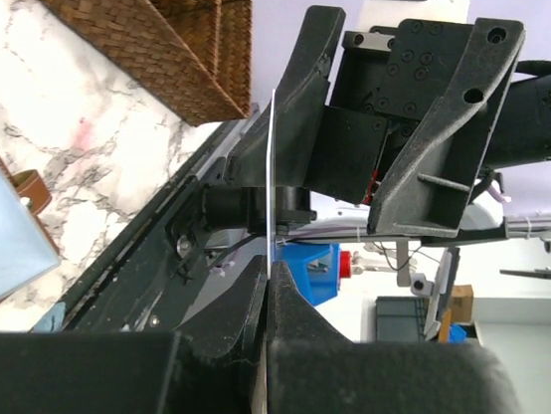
distance camera to the spot at pixel (348, 117) ... 21 cm.
nearer of the spot at pixel (122, 223) and the spot at pixel (440, 53) ... The spot at pixel (440, 53).
line length the spot at pixel (440, 53) to the spot at pixel (122, 223) ... 31 cm.
nearest to cam (the spot at pixel (208, 189)|the spot at pixel (186, 60)) ... The spot at pixel (186, 60).
camera range to the spot at pixel (429, 169) ... 17 cm.
distance from camera to the spot at pixel (45, 310) ... 29 cm.
the spot at pixel (186, 60) ↔ the spot at pixel (208, 189) distance ... 19 cm.
distance from the spot at pixel (348, 117) to the spot at pixel (45, 310) ... 26 cm.
